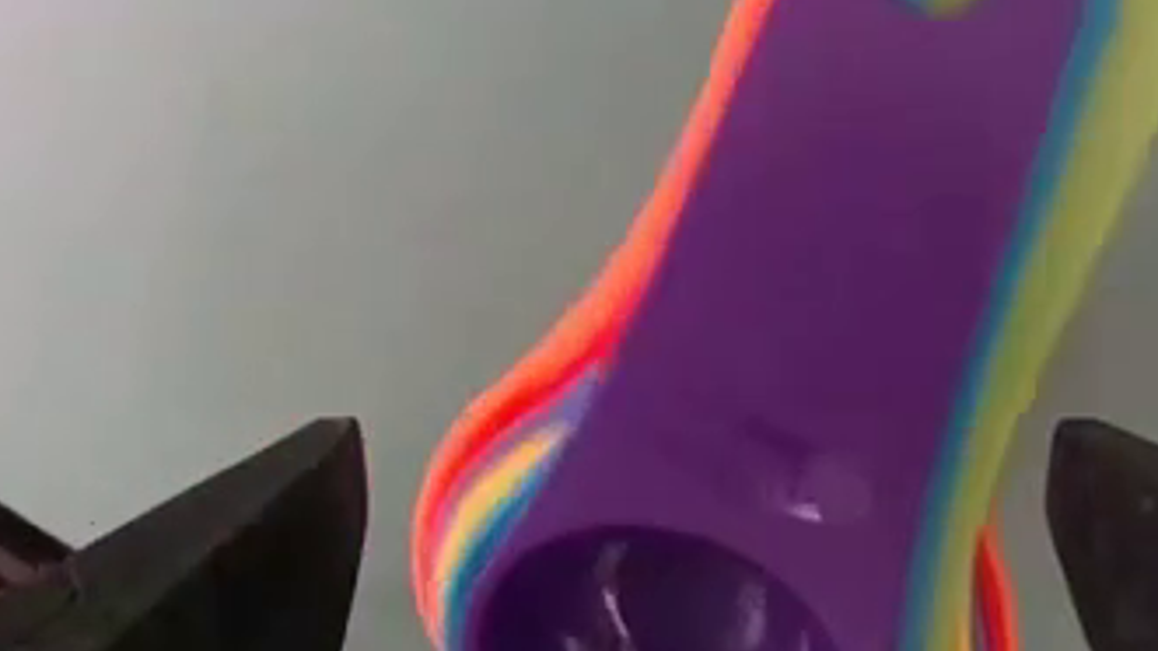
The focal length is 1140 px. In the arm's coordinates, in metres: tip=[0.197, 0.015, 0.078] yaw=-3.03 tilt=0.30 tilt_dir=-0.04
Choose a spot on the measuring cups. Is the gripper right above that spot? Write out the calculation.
Measuring cups: pixel (792, 386)
Going straight down, the gripper lands at: (757, 375)
Gap right in the picture ≈ 0.004 m
Gap up in the picture ≈ 0.000 m
Picture right, in the arm's axes = (cos(yaw), sin(yaw)) = (cos(-3.03), sin(-3.03)) = (-0.994, -0.111)
Picture up, in the arm's axes = (-sin(yaw), cos(yaw)) = (0.111, -0.994)
Move = gap right · picture right + gap up · picture up = 0.004 · (-0.994, -0.111) + 0.000 · (0.111, -0.994) = (-0.004, 0.000) m
New position = tip + move = (0.197, 0.015) + (-0.004, 0.000) = (0.193, 0.015) m
Distance to move = √((-0.004)² + 0.000²) = 0.004 m
Lined up (within 0.02 m)? 0.004 < 0.02, so yes
